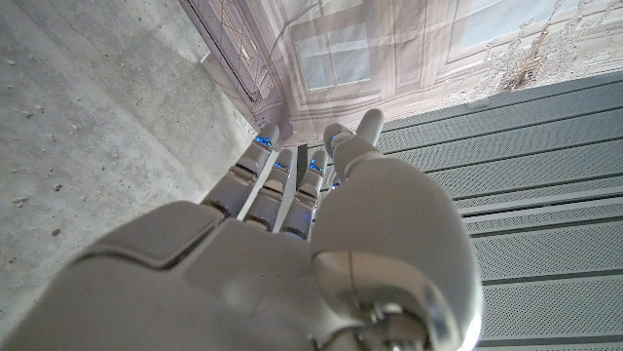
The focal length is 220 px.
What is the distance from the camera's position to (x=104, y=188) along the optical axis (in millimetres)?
362

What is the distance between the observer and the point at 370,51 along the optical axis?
48.6 centimetres

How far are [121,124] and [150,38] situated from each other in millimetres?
224

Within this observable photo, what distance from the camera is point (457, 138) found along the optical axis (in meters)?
1.387

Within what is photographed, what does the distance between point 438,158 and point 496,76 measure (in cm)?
87.4

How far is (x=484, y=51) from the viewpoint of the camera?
47.7cm

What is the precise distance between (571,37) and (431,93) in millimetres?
285

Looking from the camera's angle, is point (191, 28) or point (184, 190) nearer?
point (184, 190)

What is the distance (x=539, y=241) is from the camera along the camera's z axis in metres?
0.968

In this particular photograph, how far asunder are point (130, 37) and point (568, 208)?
67.06 inches

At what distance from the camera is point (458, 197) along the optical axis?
1176 millimetres

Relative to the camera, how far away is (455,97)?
0.579 meters

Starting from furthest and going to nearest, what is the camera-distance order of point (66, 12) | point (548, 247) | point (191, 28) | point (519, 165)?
point (519, 165), point (548, 247), point (191, 28), point (66, 12)

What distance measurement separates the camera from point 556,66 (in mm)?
525

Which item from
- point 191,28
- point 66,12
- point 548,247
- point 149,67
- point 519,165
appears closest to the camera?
point 66,12

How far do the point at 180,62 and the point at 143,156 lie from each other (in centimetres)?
28.5

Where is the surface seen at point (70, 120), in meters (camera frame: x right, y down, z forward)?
(-0.375, -0.089, 0.331)

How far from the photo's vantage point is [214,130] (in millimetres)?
685

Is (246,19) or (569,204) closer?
(246,19)

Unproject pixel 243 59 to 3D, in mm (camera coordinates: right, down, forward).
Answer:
(-185, -294, 560)

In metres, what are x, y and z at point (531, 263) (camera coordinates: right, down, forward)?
(0.934, 0.320, 0.932)

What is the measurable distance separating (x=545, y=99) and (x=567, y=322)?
122.9cm

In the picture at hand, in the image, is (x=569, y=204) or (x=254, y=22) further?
(x=569, y=204)
